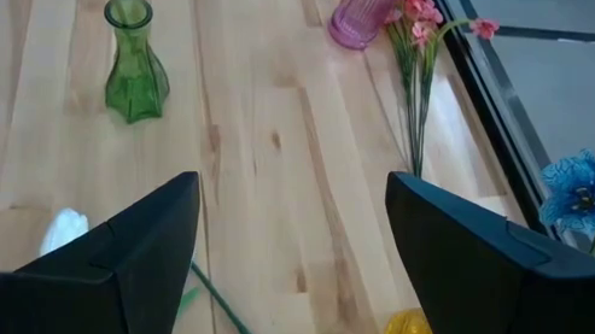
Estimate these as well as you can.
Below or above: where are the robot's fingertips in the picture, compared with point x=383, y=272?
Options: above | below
above
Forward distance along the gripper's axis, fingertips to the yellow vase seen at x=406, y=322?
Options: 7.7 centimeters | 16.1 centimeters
16.1 centimeters
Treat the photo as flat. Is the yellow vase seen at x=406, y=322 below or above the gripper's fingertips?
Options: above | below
below
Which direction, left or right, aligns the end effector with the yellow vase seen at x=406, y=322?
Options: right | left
right
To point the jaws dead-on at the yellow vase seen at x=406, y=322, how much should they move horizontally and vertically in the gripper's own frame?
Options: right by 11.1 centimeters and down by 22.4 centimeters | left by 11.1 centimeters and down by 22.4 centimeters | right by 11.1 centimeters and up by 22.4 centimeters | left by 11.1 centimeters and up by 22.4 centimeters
right by 11.1 centimeters and down by 22.4 centimeters
